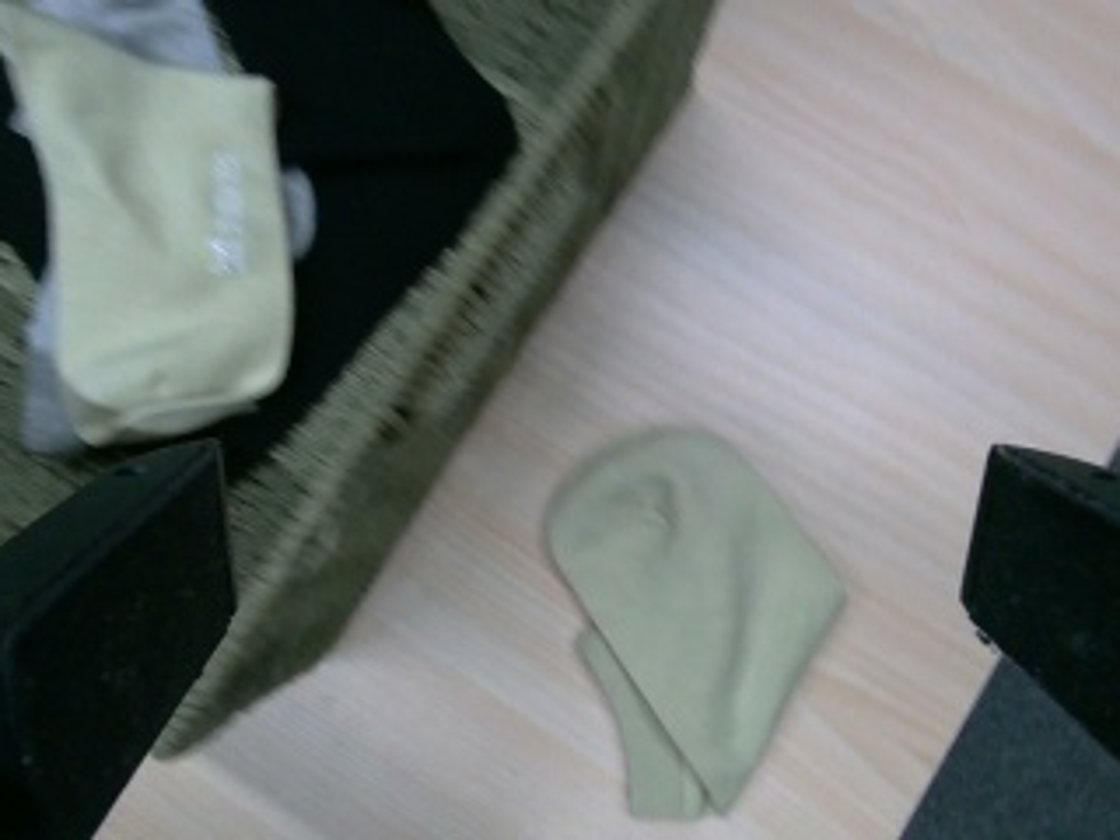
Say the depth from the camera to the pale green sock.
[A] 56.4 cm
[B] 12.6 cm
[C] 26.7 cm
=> [C]
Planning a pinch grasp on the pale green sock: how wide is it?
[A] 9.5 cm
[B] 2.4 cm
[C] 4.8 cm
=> [A]
